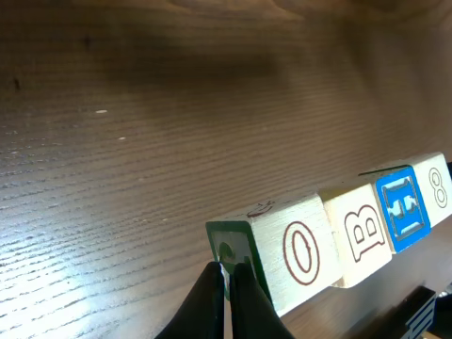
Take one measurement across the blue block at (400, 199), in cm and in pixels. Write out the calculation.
Actual size ≈ 3.0 cm
Opposite edges: (392, 173), (414, 242)
Size in pixels = √((414 − 392)² + (242 − 173)²) = 72 px
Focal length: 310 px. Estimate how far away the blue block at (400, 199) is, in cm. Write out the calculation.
Distance = focal length × actual size / size in pixels = 310 × 3.0 / 72 = 12.9 cm
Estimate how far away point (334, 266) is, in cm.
10.3
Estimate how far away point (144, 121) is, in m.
0.178
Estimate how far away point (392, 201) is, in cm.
12.4
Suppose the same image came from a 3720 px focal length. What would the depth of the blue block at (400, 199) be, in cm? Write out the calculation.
Distance = focal length × actual size / size in pixels = 3720 × 3.0 / 72 = 155.0 cm
